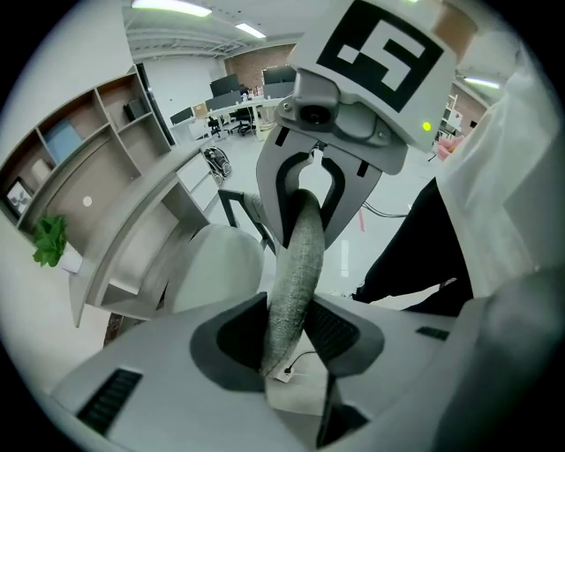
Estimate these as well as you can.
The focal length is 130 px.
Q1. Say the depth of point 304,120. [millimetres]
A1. 70 mm.

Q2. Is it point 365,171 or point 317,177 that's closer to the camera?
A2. Point 365,171.

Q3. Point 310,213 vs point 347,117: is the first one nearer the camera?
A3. No.

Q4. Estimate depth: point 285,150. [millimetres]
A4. 92 mm.

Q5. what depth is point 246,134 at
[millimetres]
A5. 2816 mm.

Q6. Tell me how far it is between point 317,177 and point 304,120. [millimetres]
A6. 1538 mm.

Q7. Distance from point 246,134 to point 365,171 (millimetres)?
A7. 3642 mm.

